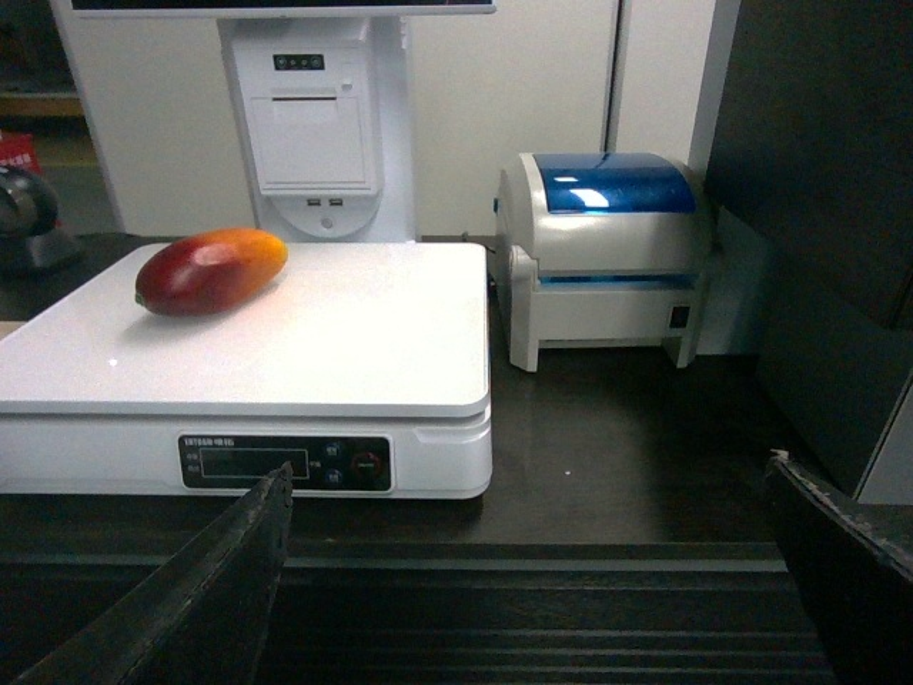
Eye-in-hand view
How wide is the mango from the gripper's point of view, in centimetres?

about 5.9 centimetres

